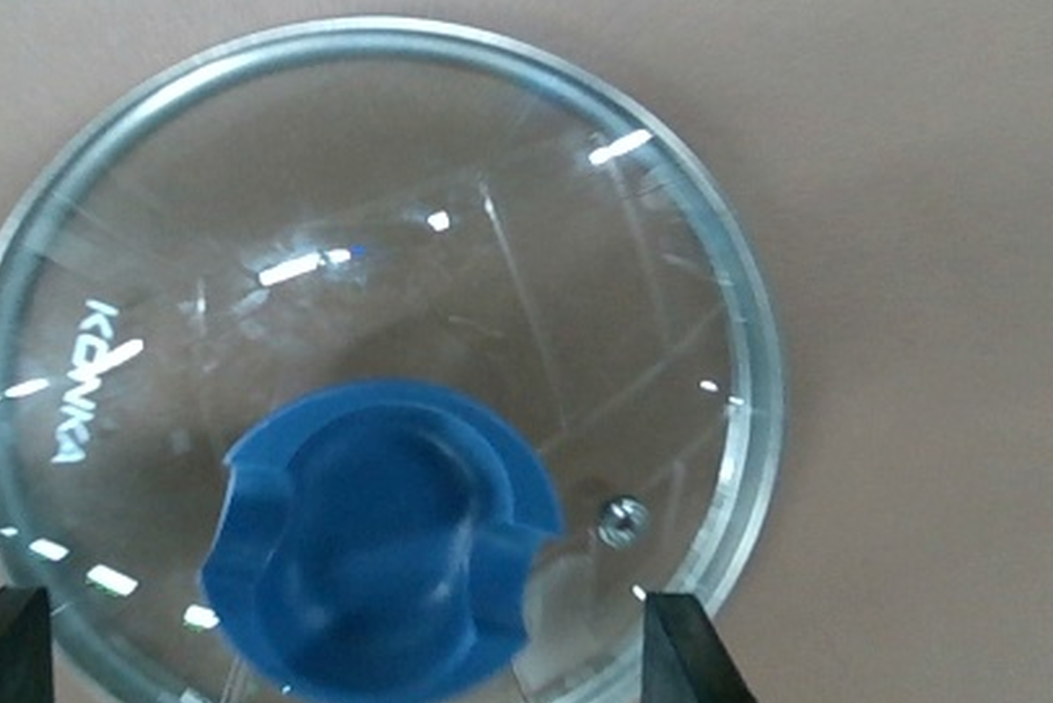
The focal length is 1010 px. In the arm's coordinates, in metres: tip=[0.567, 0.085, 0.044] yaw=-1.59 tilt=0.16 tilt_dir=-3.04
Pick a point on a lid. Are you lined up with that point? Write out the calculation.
Lid: at (369, 364)
Going straight down, the gripper lands at: (353, 592)
Error right in the image ~ 0.003 m
Error up in the image ~ 0.021 m
Image right, in the arm's axes = (cos(yaw), sin(yaw)) = (cos(-1.59), sin(-1.59)) = (-0.019, -1.000)
Image up, in the arm's axes = (-sin(yaw), cos(yaw)) = (1.000, -0.019)
Move = error right * image right + error up * image up = 0.003 * (-0.019, -1.000) + 0.021 * (1.000, -0.019) = (0.021, -0.003) m
Goal = tip + move = (0.567, 0.085) + (0.021, -0.003) = (0.588, 0.082) m
Length of the move = sqrt(0.021**2 + (-0.003)**2) = 0.021 m
Lined up (within 0.02 m)? 0.021 >= 0.02, so no
